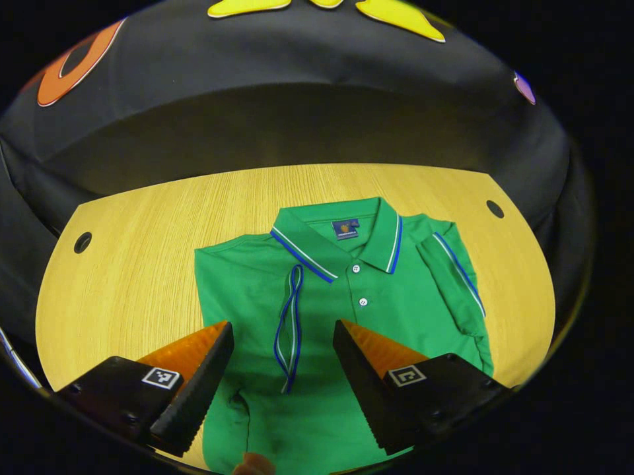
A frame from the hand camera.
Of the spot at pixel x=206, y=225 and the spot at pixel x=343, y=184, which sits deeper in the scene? Of the spot at pixel x=206, y=225 and the spot at pixel x=343, y=184, the camera is farther from the spot at pixel x=343, y=184.
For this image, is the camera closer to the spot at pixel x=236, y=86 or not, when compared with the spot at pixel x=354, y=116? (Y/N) Y
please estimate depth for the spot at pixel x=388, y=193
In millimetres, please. Seen from the camera, the spot at pixel x=388, y=193 lies at a depth of 309mm.
